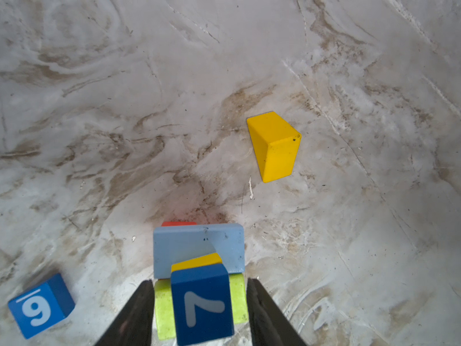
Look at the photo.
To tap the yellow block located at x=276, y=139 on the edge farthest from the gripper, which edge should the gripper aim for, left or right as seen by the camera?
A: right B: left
A
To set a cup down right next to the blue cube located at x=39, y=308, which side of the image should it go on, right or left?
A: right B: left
B
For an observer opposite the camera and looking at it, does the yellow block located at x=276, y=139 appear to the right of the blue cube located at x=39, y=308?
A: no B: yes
A
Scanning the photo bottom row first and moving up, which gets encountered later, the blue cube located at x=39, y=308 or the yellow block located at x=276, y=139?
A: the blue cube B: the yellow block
B
